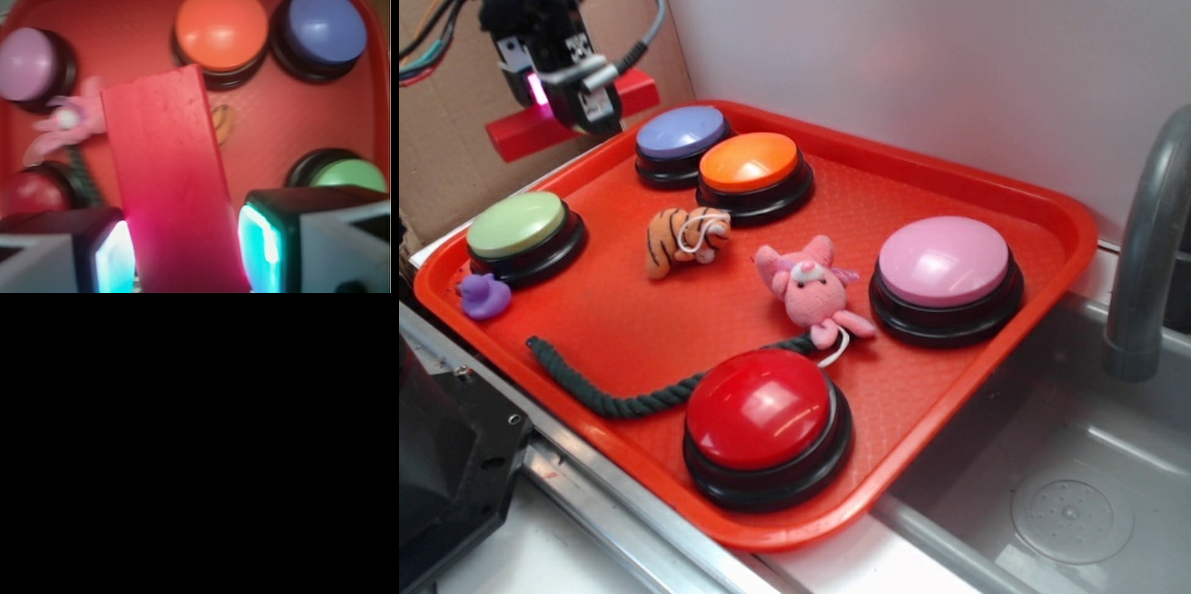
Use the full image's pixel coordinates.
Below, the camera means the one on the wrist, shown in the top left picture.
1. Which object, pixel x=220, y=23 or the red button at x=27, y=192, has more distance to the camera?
It's the red button at x=27, y=192.
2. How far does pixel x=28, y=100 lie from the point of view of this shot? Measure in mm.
The depth is 176mm.
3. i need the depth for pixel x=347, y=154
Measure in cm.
Around 16.5cm.
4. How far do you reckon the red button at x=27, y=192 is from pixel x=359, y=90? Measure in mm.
I'd say 323mm.
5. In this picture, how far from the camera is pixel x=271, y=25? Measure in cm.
Estimated at 17.4cm.
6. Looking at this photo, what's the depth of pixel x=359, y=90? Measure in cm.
17.4cm.
